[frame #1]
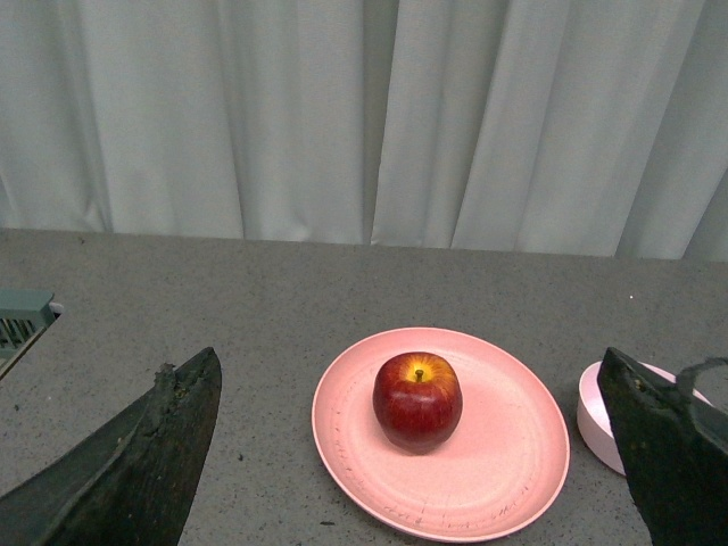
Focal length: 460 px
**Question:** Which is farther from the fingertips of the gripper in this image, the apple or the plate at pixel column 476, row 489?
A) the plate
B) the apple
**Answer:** A

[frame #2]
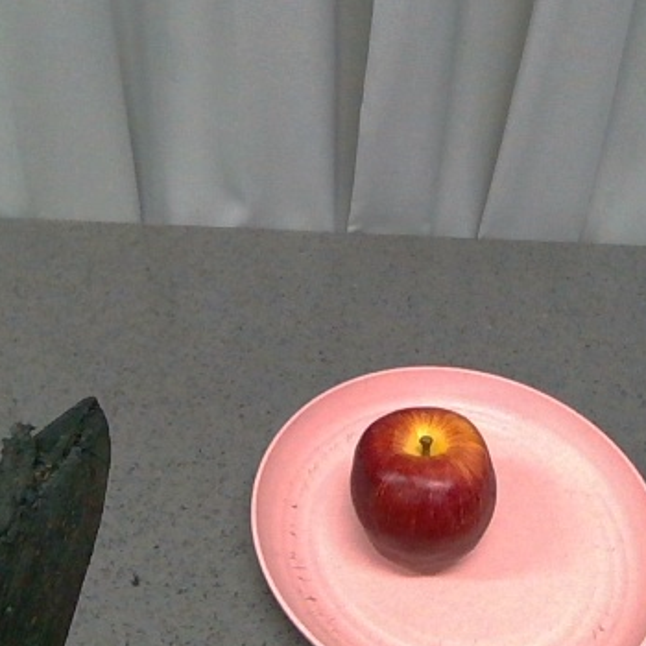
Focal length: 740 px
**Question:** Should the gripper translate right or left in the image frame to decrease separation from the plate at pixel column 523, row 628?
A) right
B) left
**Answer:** A

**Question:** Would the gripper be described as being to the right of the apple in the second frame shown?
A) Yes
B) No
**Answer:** B

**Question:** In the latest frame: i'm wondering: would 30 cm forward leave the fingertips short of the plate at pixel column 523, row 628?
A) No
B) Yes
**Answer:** A

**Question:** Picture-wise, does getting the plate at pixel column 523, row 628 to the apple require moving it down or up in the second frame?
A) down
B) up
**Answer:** B

